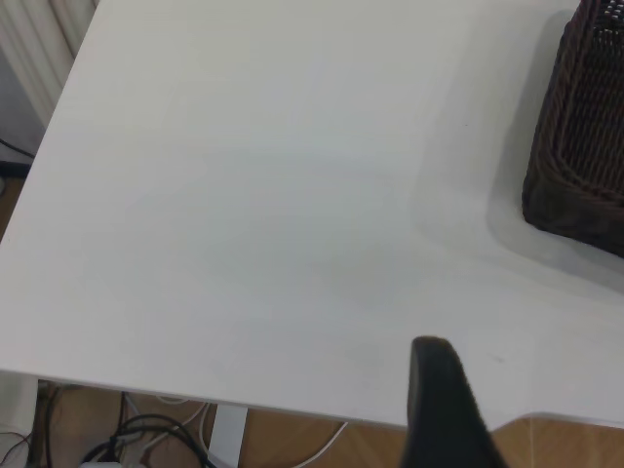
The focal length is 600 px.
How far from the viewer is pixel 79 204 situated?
52.9 cm

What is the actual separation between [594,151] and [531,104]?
0.255 ft

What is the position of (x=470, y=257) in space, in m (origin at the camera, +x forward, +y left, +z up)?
(0.522, -0.132, -0.015)

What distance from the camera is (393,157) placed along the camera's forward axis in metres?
0.567

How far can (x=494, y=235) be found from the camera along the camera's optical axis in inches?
21.01

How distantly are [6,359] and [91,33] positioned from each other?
0.343 m

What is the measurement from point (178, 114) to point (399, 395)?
332mm

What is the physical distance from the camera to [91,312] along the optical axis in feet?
1.589

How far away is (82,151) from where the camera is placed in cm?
55.4

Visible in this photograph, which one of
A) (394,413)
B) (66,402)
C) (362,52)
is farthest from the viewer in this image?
(66,402)

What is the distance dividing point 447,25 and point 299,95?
0.186m

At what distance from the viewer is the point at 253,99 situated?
59.0 cm

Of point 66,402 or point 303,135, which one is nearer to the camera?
point 303,135

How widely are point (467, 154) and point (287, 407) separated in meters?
0.291

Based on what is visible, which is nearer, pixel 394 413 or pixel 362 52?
pixel 394 413

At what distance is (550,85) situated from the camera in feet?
1.789

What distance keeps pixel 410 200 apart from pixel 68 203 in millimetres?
305

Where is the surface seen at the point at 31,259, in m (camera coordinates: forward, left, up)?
(0.503, 0.239, -0.016)

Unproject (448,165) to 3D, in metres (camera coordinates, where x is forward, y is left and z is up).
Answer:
(0.565, -0.122, 0.072)

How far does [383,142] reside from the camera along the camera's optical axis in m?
0.574

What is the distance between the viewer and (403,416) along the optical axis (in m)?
0.456

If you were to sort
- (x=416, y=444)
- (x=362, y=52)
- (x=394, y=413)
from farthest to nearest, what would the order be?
(x=362, y=52) > (x=394, y=413) > (x=416, y=444)
